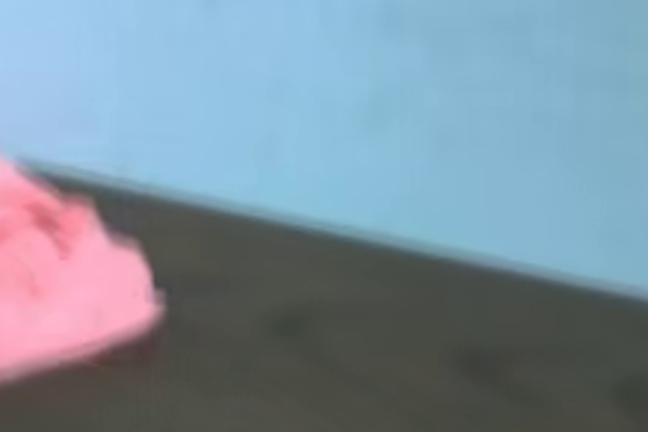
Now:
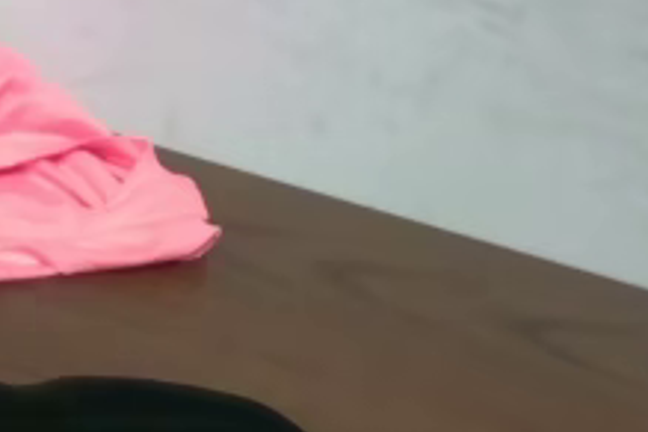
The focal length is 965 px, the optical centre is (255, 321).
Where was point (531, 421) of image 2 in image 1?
out of view
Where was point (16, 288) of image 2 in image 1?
out of view
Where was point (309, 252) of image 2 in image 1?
[261, 306]
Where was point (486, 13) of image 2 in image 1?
[432, 42]
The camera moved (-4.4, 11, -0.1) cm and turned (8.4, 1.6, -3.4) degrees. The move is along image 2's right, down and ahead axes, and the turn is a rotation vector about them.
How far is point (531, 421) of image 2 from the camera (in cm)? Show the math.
Same point in image 1: out of view, so can't triangulate
Depth ≈ 46.1 cm
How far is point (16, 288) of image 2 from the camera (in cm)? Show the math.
Same point in image 1: out of view, so can't triangulate
Depth ≈ 43.5 cm
